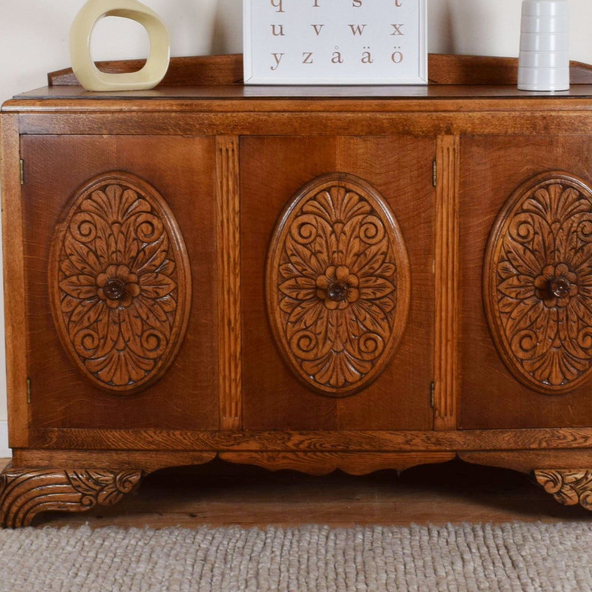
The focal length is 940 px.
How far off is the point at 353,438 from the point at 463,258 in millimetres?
400

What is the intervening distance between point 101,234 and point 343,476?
81 cm

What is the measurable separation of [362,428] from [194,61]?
879 millimetres

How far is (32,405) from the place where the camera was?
1808 millimetres

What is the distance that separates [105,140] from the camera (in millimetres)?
1713

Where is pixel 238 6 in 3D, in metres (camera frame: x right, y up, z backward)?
(-0.13, 0.65, -2.09)

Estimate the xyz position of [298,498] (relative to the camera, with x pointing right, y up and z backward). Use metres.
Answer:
(0.01, -0.44, -2.04)

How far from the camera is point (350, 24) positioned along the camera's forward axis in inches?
77.3

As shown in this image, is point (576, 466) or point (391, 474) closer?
point (576, 466)

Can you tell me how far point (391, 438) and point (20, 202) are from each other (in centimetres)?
82

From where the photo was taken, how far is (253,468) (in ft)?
7.21

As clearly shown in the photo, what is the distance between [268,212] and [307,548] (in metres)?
0.63

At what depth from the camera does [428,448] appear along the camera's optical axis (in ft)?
5.88

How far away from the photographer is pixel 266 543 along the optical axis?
5.88 ft

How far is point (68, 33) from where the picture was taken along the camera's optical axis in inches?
81.5

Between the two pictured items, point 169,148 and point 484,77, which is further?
point 484,77

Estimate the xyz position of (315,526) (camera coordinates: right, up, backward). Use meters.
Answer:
(0.04, -0.46, -1.86)

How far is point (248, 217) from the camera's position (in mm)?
1724

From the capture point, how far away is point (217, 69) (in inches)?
80.7

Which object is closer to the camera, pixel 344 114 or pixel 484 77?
pixel 344 114

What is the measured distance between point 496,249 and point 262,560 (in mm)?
714
